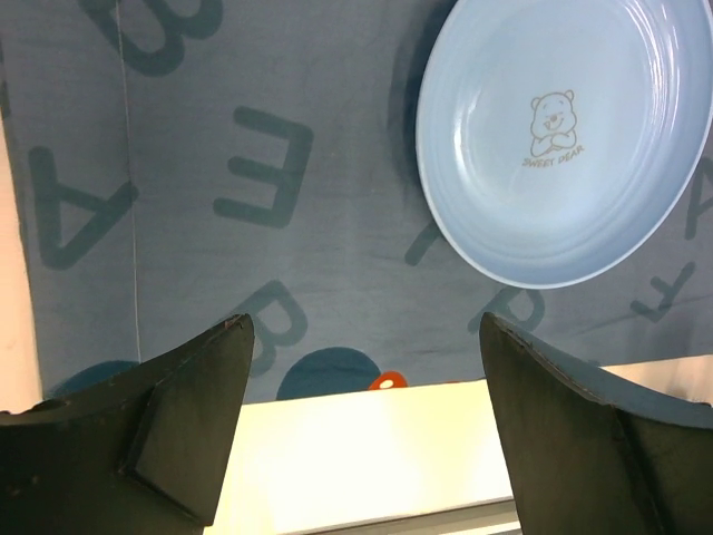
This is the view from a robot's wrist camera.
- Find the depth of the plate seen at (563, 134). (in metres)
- Roughly 0.27 metres from the viewpoint.
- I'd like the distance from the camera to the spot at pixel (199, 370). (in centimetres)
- 10 centimetres from the camera.
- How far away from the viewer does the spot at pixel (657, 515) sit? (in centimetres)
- Roughly 6 centimetres.
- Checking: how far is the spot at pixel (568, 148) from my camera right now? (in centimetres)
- 28 centimetres from the camera.
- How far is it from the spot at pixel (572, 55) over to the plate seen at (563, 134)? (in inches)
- That's roughly 2 inches.
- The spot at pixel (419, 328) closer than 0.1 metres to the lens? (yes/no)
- no
